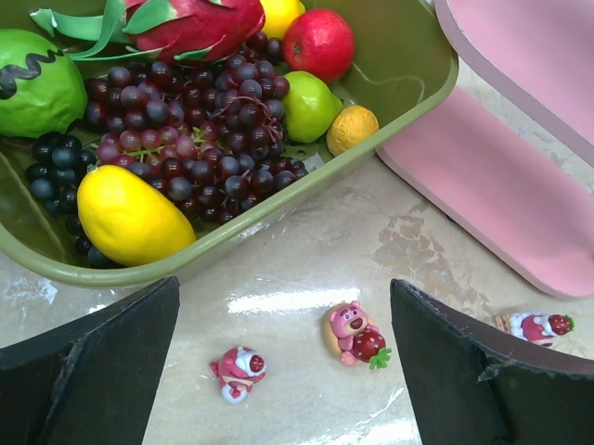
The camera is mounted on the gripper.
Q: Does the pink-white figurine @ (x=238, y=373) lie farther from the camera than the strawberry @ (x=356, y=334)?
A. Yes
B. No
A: B
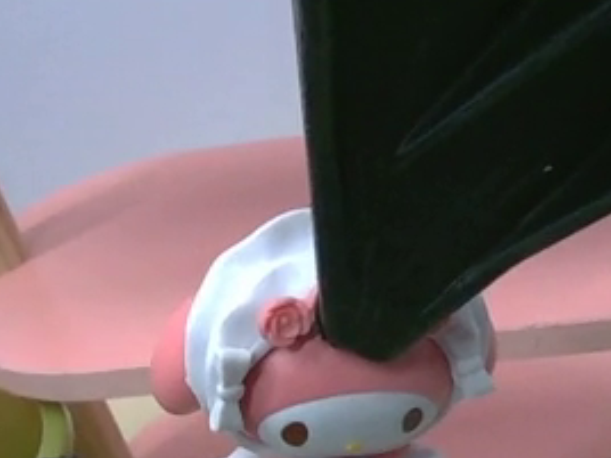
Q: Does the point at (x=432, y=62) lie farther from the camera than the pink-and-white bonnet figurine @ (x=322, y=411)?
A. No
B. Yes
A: A
